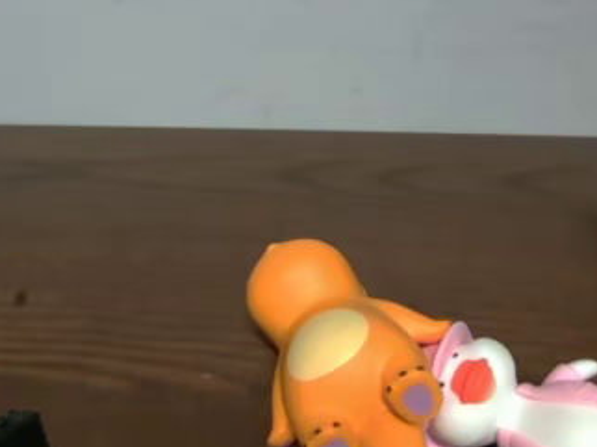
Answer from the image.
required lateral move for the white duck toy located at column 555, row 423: Right.
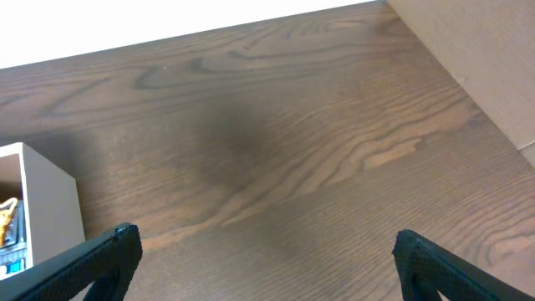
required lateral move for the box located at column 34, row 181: Left.
